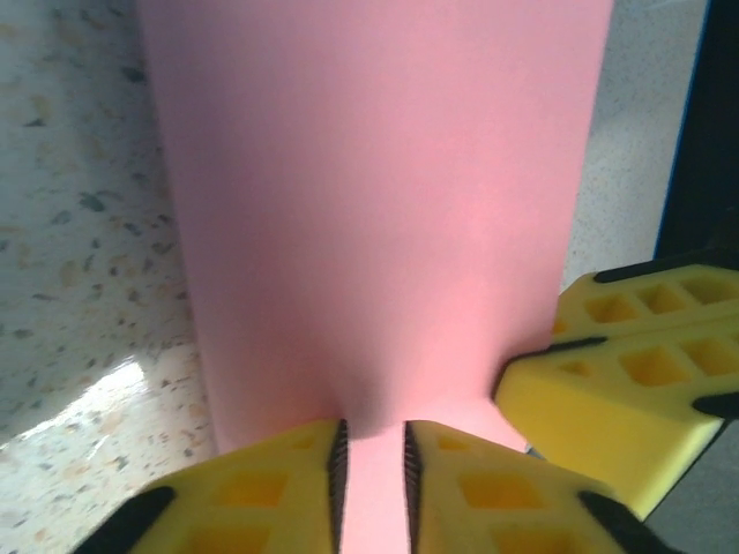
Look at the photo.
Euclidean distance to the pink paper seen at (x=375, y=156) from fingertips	0.057 m
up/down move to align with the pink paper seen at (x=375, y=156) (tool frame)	0.057 m up
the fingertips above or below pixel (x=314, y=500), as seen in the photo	above
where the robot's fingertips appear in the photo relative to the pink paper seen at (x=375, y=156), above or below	below
